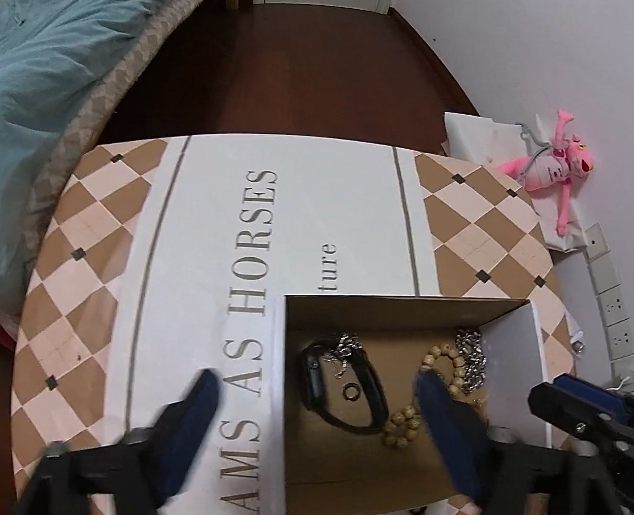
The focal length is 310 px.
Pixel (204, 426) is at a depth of 0.085 metres.
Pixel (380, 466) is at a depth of 0.183 metres.
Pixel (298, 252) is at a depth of 0.254 metres.
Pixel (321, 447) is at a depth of 0.186 metres.
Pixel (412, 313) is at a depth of 0.195 metres.
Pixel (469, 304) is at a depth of 0.183 metres.
